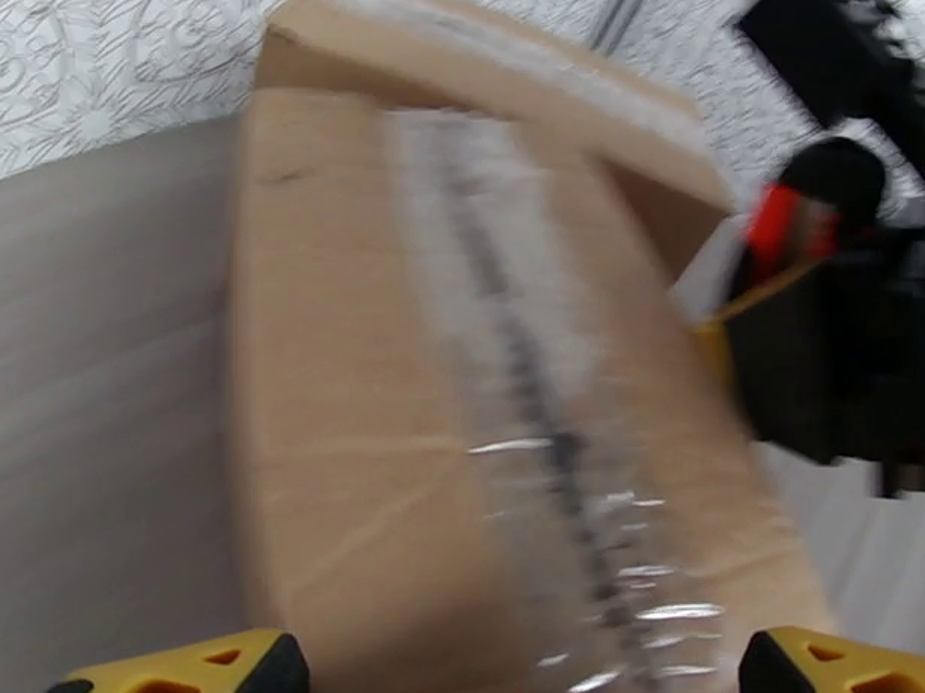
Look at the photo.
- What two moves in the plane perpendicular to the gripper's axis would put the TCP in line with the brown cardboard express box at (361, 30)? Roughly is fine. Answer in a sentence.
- In the gripper frame, pointing the fingers straight at the brown cardboard express box at (361, 30) calls for a shift of 7 cm left and 10 cm up.
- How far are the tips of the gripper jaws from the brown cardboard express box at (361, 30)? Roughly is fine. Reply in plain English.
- Straight-line range from the fingertips to the brown cardboard express box at (361, 30): 26 cm.
